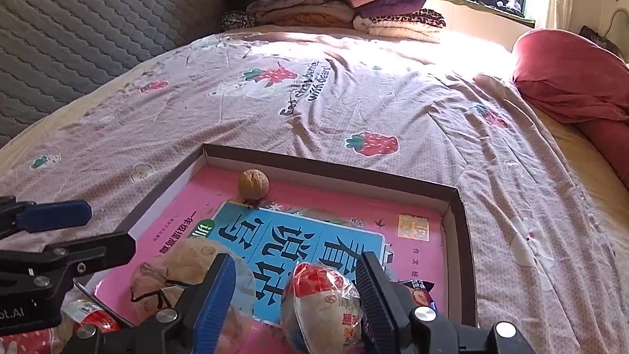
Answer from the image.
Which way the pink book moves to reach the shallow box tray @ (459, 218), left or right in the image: right.
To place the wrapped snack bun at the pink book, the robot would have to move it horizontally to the left in the image.
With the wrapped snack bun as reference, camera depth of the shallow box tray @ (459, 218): farther.
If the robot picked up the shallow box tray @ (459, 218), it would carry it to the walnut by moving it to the left in the frame.
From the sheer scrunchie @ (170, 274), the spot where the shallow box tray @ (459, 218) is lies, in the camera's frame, 245 millimetres to the right, 30 millimetres up and 67 millimetres forward.
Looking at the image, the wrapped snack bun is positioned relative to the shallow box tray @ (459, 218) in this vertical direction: down.
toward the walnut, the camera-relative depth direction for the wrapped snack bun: farther
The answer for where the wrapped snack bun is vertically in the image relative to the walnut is down.
